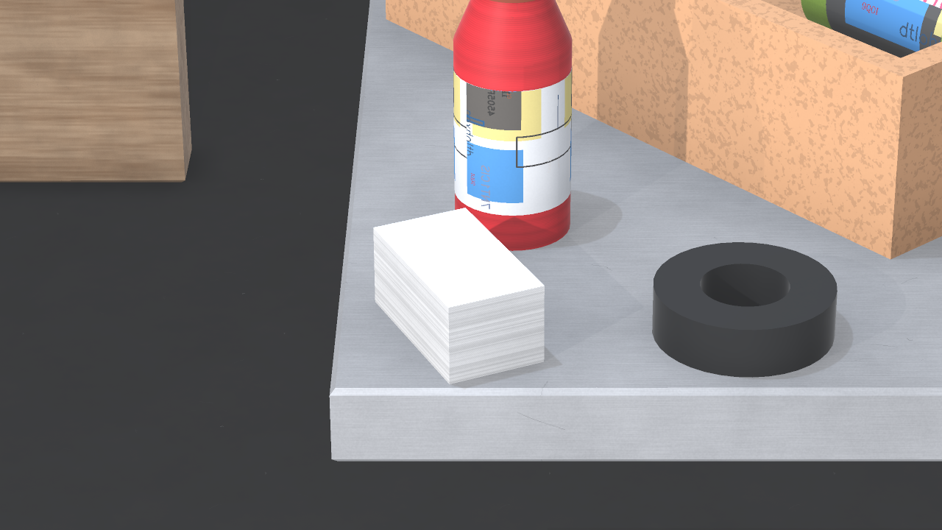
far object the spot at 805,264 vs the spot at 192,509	The spot at 192,509.
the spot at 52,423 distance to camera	263.2 cm.
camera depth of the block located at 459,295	103.5 cm.
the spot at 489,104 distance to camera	110.2 cm.
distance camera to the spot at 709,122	117.7 cm.
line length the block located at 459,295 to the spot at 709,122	18.4 cm.
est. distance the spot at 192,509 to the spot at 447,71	128.7 cm.
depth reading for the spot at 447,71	127.4 cm.
